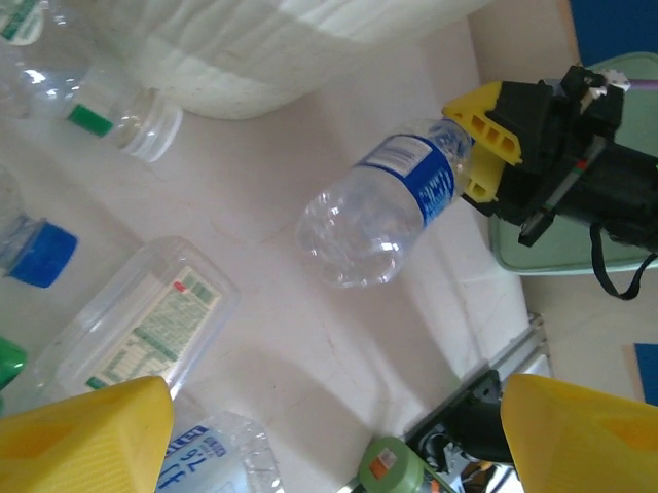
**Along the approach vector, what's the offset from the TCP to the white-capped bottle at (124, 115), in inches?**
about 6.1 inches

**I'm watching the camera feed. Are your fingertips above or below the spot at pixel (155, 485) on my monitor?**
above

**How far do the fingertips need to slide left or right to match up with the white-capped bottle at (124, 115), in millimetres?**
113 millimetres to the left

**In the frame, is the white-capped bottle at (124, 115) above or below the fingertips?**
above

